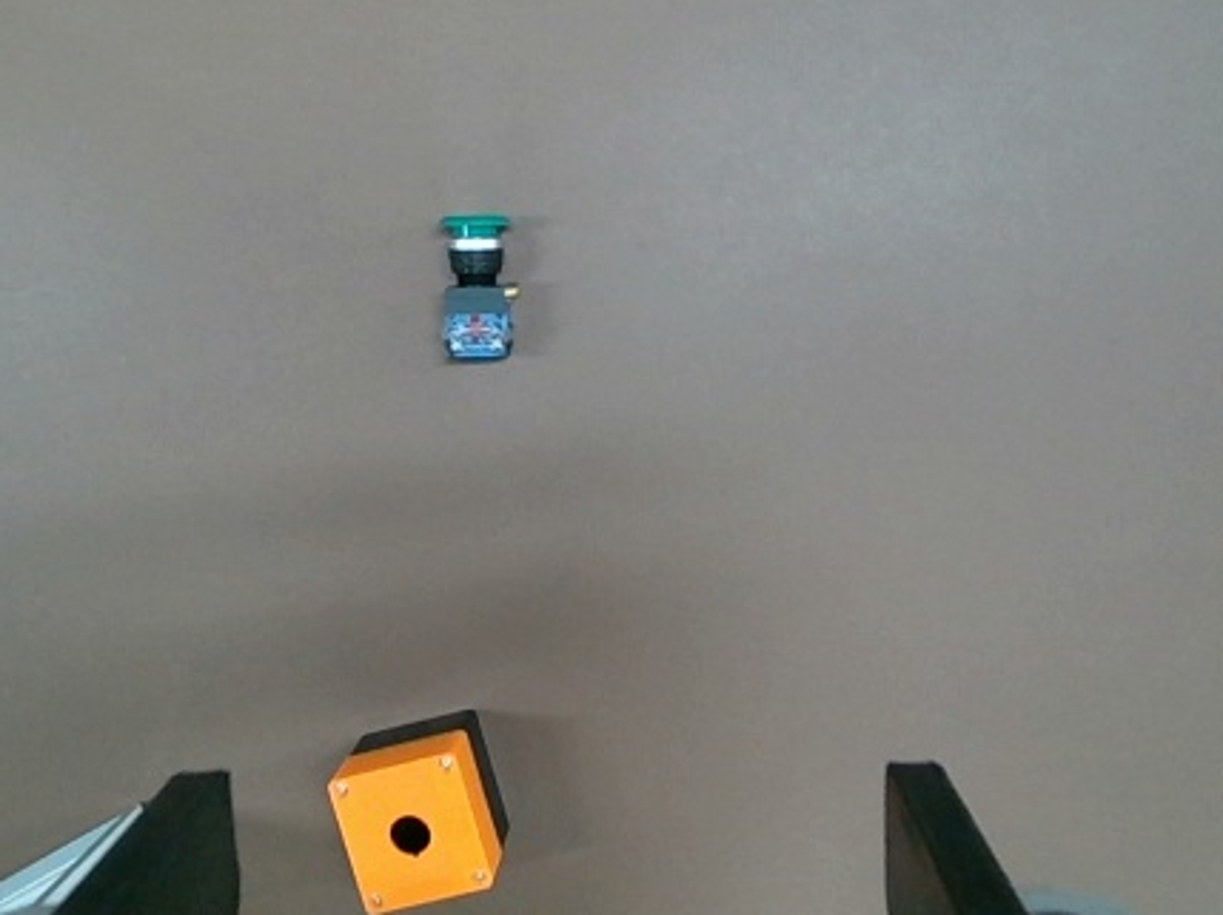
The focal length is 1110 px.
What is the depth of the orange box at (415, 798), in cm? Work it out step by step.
Physical size ≈ 9.6 cm
Opposite edges: (398, 727), (441, 898)
Size in pixels = √((441 − 398)² + (898 − 727)²) = 176 px
Distance from the camera = focal length × physical size ÷ size in pixels = 1110 × 9.6 ÷ 176 = 60.5 cm
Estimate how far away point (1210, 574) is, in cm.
61.8
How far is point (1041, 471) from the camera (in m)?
0.62
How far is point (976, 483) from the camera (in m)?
0.62
